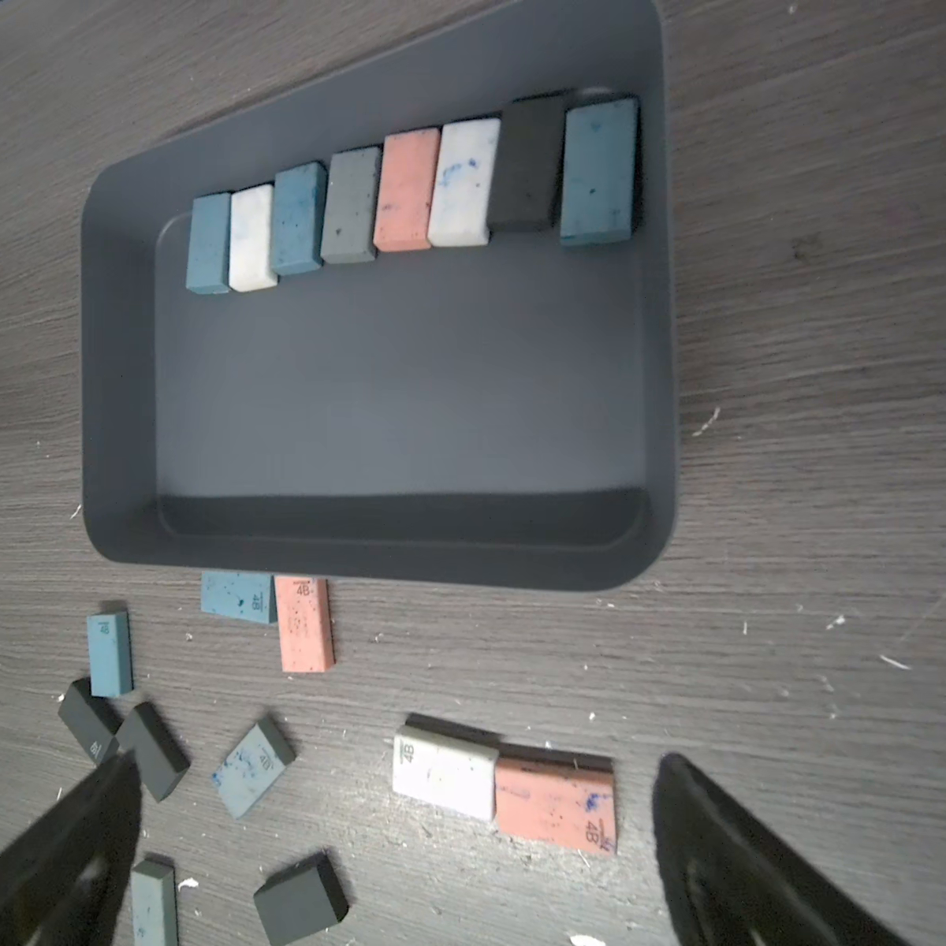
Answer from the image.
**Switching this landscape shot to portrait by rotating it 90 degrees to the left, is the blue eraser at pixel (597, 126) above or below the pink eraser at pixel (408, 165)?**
above

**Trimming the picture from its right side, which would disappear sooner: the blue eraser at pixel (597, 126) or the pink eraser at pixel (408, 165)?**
the blue eraser

